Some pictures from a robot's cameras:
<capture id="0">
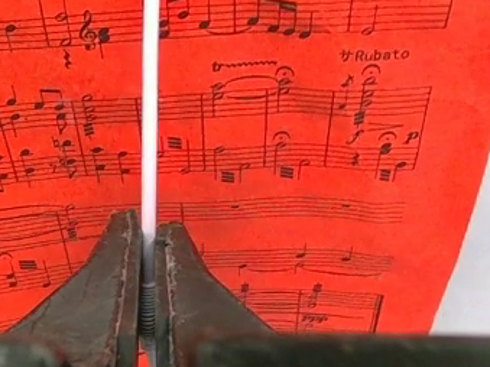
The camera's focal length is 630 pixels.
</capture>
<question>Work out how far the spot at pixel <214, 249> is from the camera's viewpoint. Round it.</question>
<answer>About 17 cm.</answer>
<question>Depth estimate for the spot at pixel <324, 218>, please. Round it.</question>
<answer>I'd say 17 cm.</answer>
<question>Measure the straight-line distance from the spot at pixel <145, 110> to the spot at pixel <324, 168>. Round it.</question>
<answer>Approximately 5 cm.</answer>
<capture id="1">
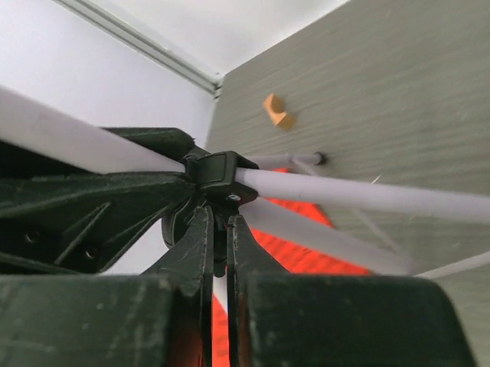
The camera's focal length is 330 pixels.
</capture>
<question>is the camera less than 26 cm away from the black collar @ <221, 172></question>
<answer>Yep.</answer>
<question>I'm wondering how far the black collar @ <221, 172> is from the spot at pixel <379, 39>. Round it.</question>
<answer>Roughly 43 cm.</answer>
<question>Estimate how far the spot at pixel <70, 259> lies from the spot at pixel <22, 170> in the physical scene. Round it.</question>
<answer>I get 5 cm.</answer>
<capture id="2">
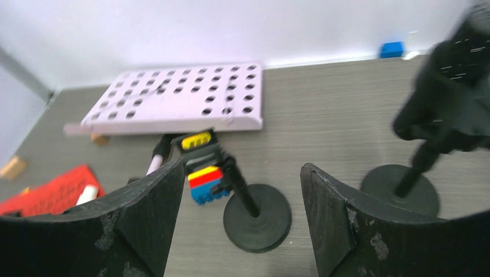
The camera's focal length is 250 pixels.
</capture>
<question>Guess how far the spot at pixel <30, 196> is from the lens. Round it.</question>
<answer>It's roughly 53 cm from the lens.</answer>
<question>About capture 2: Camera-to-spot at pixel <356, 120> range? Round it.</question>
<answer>Somewhere near 49 cm.</answer>
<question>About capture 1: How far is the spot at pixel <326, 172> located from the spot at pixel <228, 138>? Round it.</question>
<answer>Best guess: 29 cm.</answer>
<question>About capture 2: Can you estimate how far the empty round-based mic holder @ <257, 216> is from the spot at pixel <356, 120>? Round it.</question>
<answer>Roughly 27 cm in a straight line.</answer>
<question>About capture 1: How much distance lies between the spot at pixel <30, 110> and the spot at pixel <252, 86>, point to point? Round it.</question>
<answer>It comes to 61 cm.</answer>
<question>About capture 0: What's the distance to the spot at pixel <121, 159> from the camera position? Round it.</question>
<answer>It's about 15 cm away.</answer>
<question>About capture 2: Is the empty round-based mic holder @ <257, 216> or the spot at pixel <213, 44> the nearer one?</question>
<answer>It's the empty round-based mic holder @ <257, 216>.</answer>
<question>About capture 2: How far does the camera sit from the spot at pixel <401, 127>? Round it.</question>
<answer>Maybe 28 cm.</answer>
